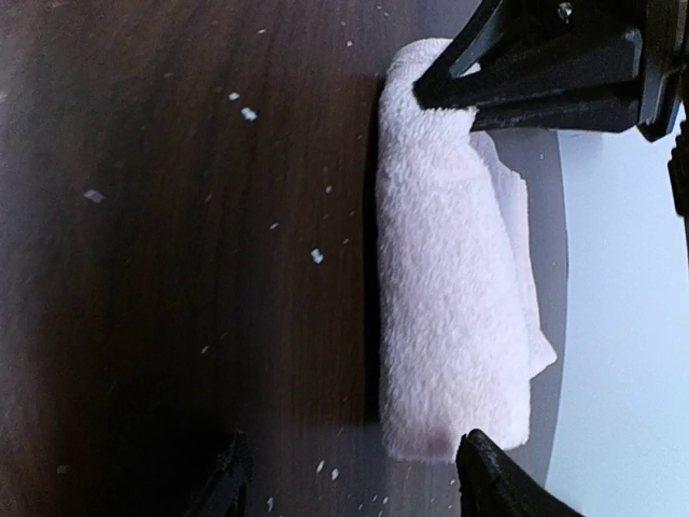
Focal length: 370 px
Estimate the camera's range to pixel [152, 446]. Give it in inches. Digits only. 2.9
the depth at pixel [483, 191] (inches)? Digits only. 4.5
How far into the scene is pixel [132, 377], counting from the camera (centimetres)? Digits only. 7.4
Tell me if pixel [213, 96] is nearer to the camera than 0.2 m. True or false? true
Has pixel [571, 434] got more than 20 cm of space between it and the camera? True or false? true
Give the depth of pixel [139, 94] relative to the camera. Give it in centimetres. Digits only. 7.6
